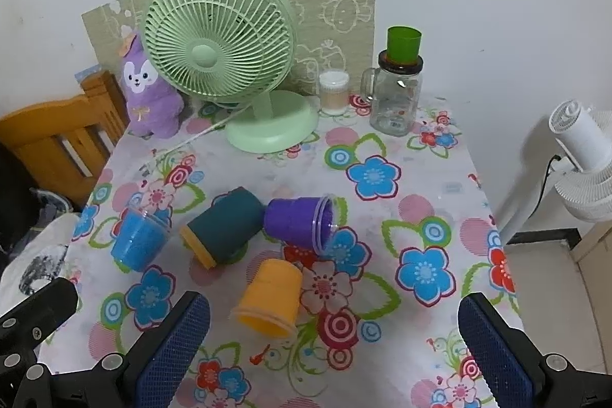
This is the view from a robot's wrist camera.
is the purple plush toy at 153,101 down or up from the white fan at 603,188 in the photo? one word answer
up

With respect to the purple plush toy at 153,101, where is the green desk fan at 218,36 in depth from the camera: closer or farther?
closer

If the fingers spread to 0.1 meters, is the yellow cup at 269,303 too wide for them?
no

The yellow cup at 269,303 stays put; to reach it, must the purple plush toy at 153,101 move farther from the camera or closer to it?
closer

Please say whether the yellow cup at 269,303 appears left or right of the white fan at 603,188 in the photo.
left

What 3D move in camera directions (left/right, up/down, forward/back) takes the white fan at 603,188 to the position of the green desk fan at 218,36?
0.736 meters left / 0.164 meters up / 0.182 meters back

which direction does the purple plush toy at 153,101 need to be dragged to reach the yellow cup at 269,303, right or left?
right

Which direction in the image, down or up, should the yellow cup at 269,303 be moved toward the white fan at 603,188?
up

